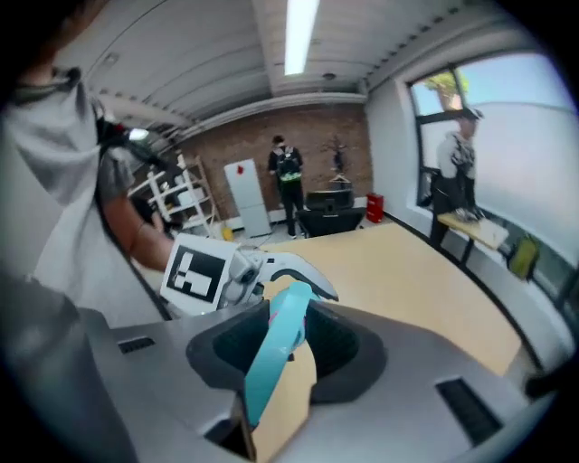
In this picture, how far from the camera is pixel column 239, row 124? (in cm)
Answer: Pixel column 239, row 124 sits 222.6 cm from the camera.
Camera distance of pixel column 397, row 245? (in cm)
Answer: From where the picture was taken, pixel column 397, row 245 is about 65.6 cm away.
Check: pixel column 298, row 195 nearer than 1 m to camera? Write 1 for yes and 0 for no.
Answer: 0
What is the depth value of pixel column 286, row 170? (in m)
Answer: Along the camera's viewing axis, pixel column 286, row 170 is 1.796 m out.
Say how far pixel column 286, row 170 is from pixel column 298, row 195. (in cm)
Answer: Taking depth into account, pixel column 286, row 170 and pixel column 298, row 195 are 43.9 cm apart.
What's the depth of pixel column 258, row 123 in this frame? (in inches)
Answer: The camera is separated from pixel column 258, row 123 by 88.5 in.
